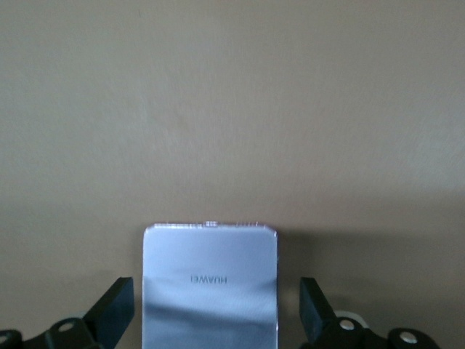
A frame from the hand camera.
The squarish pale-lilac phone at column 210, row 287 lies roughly 1.3 cm from the fingertips.
